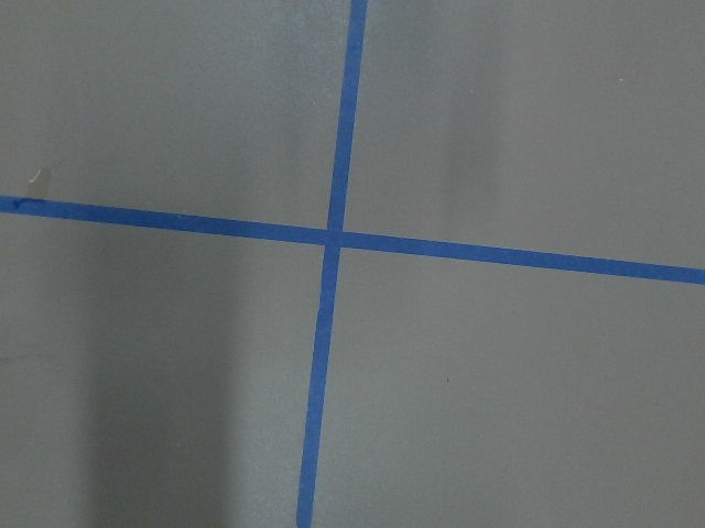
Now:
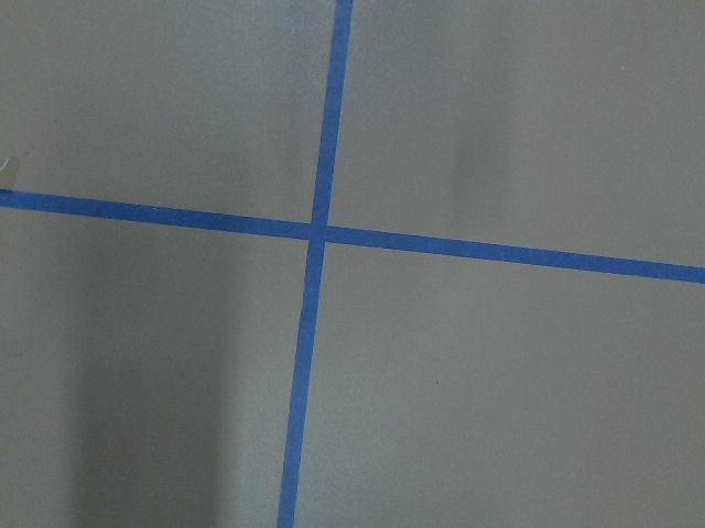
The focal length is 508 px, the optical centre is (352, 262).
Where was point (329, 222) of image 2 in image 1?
[345, 228]
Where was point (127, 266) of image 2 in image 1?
[153, 271]
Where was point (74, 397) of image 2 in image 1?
[103, 396]
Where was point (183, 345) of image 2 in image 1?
[206, 346]
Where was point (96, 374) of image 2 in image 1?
[124, 374]
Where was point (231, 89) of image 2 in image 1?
[251, 103]
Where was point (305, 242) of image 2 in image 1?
[322, 247]
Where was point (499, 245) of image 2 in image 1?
[506, 249]
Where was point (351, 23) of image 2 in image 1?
[364, 40]
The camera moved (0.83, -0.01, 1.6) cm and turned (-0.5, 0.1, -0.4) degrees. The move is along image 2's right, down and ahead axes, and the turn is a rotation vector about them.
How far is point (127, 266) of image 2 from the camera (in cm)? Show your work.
Same point in image 1: (153, 271)
Lens distortion: small
Corrected for the turn = (153, 271) rotated by (0.5, -0.1, 0.4) degrees = (152, 265)
Disparity in x = 152 − 127 = 25 px
Pixels from centre = 152 − 352 = -200 px
Depth = (focal length × move right − pixels from centre × move ahead) / disparity = (508 × 0.83 − (-200) × 1.6) / 25 = (421.64 − (-320)) / 25 = 741.64 / 25 = 29.7 cm
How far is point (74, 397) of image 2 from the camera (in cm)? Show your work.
Same point in image 1: (103, 396)
Lens distortion: small
Corrected for the turn = (103, 396) rotated by (0.5, -0.1, 0.4) degrees = (102, 390)
Disparity in x = 102 − 74 = 28 px
Pixels from centre = 102 − 352 = -250 px
Depth = (focal length × move right − pixels from centre × move ahead) / disparity = (508 × 0.83 − (-250) × 1.6) / 28 = (421.64 − (-400)) / 28 = 821.64 / 28 = 29.3 cm
